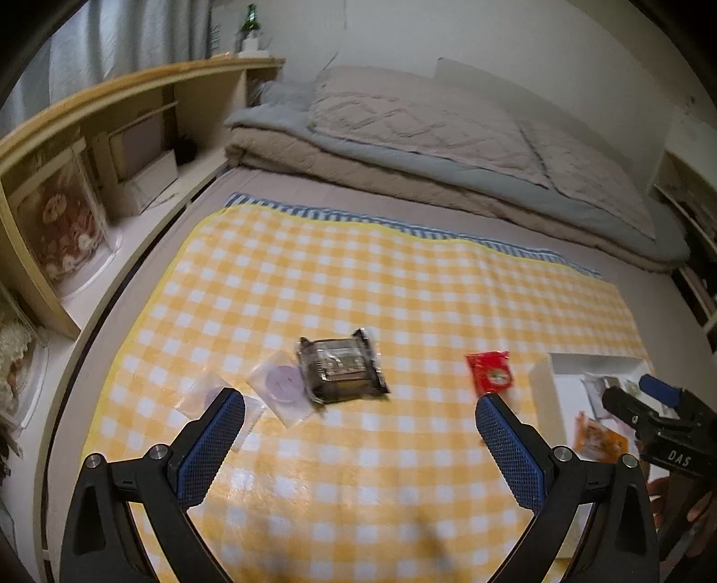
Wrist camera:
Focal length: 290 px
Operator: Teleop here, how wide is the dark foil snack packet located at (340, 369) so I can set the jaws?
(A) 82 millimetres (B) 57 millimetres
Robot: (A)
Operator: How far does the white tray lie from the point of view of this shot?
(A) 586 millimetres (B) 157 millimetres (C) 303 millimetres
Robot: (C)
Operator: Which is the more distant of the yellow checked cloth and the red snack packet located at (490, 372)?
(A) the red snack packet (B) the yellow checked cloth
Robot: (B)
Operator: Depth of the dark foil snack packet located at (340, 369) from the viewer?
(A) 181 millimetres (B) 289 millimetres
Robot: (B)
